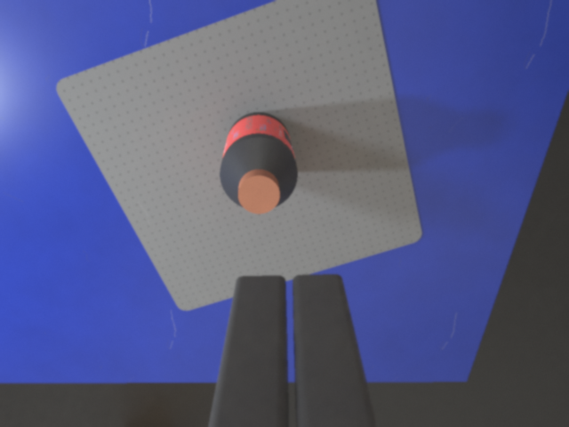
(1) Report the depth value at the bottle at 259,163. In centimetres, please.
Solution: 31 cm
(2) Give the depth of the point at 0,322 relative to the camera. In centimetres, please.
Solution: 49 cm
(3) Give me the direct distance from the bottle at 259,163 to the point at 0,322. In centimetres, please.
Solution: 41 cm
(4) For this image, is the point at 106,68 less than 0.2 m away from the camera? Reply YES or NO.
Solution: NO
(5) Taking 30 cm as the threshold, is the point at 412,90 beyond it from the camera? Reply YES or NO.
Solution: YES
